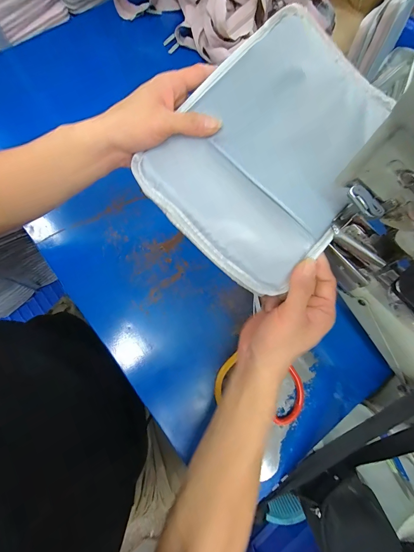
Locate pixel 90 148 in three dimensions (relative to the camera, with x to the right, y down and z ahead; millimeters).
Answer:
(-124, -135, 284)

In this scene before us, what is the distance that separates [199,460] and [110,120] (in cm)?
37.5

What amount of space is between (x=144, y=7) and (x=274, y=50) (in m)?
0.45

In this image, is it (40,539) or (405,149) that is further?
(40,539)

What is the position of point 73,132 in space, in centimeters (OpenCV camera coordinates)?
(-13.9, -14.9, 27.8)

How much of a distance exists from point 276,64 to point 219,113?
0.09 meters

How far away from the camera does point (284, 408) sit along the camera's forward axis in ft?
1.28

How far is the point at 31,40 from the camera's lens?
540 mm

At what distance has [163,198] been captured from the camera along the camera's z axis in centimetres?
29.6

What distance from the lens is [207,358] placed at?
0.41 m

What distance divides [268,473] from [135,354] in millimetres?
249

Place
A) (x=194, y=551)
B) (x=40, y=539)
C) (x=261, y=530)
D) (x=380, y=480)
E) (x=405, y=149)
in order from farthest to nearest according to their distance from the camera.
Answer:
1. (x=261, y=530)
2. (x=380, y=480)
3. (x=194, y=551)
4. (x=40, y=539)
5. (x=405, y=149)

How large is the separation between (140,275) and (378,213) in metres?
0.33

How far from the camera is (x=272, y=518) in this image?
2.700 ft

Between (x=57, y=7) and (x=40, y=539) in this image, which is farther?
(x=57, y=7)

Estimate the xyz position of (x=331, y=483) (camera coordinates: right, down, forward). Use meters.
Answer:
(0.165, 0.275, 0.360)

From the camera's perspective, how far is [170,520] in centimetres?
28.8

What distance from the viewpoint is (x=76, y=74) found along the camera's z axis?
605 millimetres

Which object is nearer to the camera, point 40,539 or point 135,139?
point 40,539

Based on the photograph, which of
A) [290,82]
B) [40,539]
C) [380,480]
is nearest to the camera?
[40,539]

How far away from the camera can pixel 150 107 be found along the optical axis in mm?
272

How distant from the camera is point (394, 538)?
0.36m

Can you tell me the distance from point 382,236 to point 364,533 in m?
0.39
